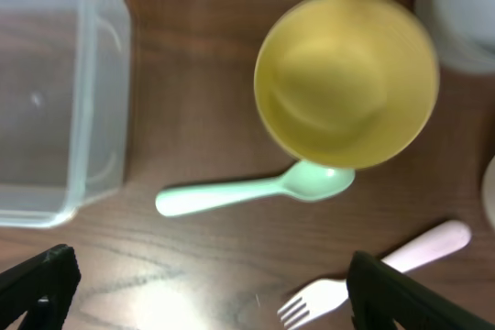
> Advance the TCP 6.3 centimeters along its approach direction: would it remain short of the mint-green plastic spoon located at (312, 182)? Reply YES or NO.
YES
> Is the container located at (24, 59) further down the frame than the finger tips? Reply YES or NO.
NO
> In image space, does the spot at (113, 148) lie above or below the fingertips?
Above
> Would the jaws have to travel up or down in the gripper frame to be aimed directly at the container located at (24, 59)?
Up
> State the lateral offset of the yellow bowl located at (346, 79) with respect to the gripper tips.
Right 11.1 centimeters
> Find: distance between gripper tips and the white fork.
18.5 centimeters
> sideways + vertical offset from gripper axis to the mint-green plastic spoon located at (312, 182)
Right 8.2 centimeters / down 4.1 centimeters
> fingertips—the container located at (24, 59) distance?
27.4 centimeters
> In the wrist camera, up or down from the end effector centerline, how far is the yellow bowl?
Up 3.4 centimeters
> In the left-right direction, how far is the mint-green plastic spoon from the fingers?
Right 8.2 centimeters
